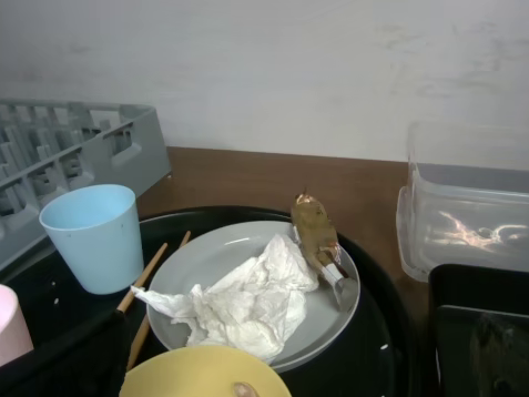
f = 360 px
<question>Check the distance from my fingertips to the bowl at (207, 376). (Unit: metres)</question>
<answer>I estimate 0.172 metres.</answer>
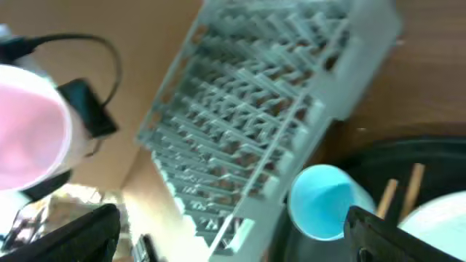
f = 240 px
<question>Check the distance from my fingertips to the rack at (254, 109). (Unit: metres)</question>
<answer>I estimate 0.390 metres.</answer>
